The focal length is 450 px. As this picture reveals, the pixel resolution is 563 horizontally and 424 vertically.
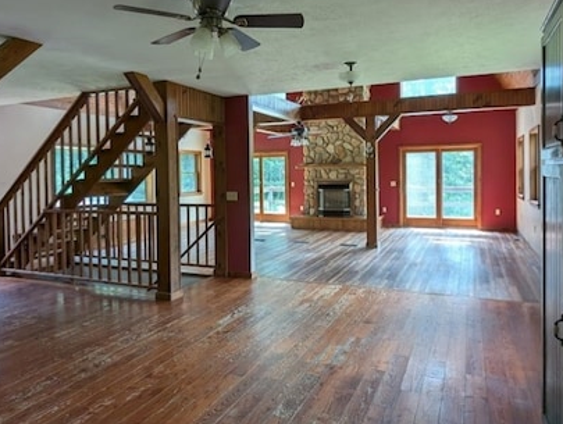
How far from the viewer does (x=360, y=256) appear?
7.68m

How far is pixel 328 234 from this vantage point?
10467mm

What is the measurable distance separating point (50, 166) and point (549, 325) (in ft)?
24.4

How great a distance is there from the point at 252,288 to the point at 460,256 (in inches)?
153

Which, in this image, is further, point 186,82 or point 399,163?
point 399,163

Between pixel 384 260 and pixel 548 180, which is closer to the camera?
pixel 548 180

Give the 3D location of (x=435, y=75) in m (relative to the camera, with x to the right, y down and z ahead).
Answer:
(1.71, -1.51, 4.84)

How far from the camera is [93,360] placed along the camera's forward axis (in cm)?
349

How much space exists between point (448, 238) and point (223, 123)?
5.85 m

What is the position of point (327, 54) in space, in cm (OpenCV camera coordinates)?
(42, -144, 398)

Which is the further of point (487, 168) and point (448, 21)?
point (487, 168)

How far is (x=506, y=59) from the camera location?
13.8ft

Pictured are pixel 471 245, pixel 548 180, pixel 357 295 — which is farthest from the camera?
pixel 471 245

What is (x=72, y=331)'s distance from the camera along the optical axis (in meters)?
4.16

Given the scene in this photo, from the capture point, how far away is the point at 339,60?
13.7 feet

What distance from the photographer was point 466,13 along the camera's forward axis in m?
2.96

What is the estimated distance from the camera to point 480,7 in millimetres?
2870

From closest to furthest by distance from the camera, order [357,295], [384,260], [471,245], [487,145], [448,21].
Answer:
[448,21], [357,295], [384,260], [471,245], [487,145]

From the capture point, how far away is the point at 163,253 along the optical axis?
16.8 ft

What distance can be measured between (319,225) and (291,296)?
20.2 feet

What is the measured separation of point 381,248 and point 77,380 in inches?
247

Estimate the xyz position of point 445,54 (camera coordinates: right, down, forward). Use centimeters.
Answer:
(151, -145, 401)

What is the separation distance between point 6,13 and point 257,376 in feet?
9.68
